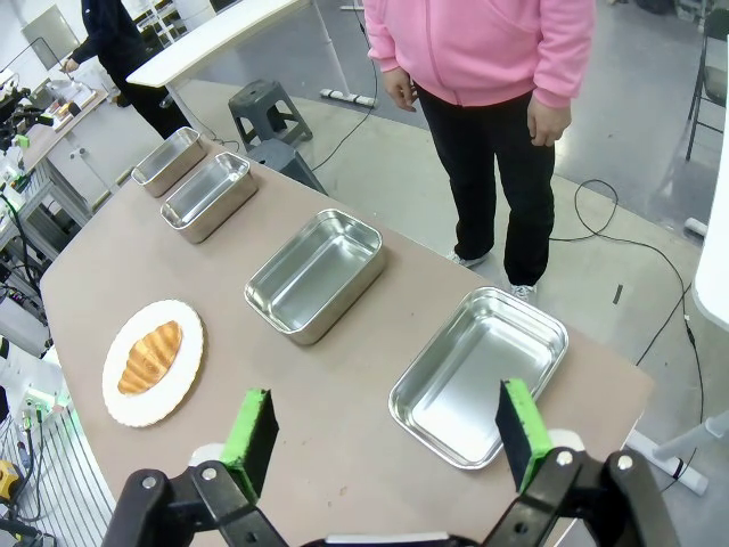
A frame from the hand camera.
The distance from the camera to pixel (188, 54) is 159.3 cm.
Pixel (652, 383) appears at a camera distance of 38.2 cm.
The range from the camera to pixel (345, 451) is 44.7 cm.
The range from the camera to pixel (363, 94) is 255.1 cm.
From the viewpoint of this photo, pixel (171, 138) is 91.8 cm away.
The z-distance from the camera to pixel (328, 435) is 46.2 cm.
